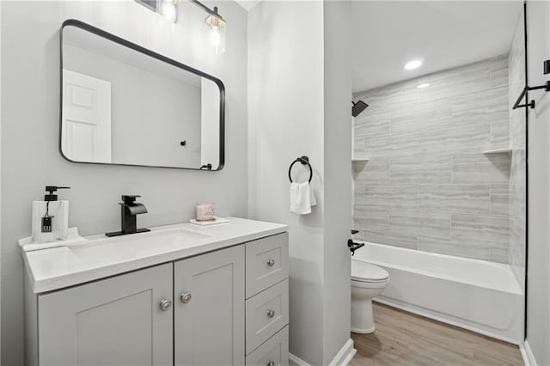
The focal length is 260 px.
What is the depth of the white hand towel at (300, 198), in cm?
151.4
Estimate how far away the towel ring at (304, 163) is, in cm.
156.3
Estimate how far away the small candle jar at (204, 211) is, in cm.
155.1
